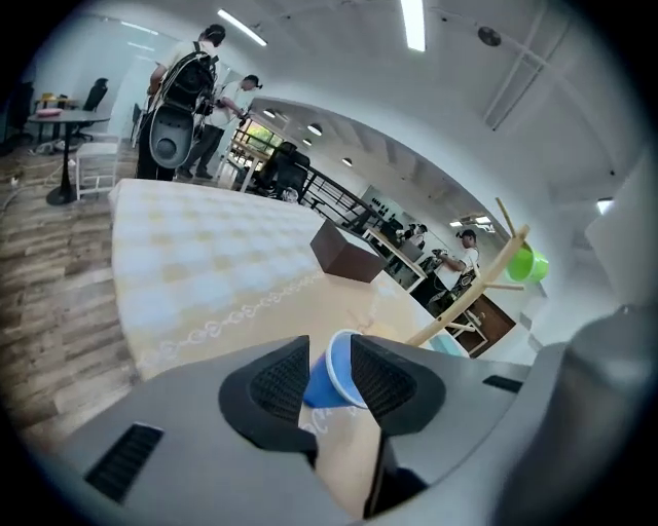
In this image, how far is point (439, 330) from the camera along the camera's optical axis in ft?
0.750

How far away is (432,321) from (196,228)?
2.941ft

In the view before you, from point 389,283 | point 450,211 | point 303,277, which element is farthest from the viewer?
point 450,211

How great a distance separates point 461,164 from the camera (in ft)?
6.309

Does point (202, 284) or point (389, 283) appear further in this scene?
point (389, 283)

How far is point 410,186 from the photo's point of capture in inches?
161.14

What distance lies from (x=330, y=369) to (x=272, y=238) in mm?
319

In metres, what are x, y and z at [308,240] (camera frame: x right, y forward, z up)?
(-0.062, 0.487, 0.066)

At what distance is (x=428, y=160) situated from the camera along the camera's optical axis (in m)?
2.164

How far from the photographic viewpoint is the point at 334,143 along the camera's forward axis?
435.0cm

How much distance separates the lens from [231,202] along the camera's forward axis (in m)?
0.381

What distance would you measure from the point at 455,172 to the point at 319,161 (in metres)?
4.123

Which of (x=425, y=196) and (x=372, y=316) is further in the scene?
(x=425, y=196)

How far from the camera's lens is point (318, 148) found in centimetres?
458.2

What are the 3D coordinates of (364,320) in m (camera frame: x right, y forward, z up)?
(0.079, 0.329, -0.130)

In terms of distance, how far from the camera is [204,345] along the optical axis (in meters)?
0.123

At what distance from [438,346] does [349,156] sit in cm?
535.5
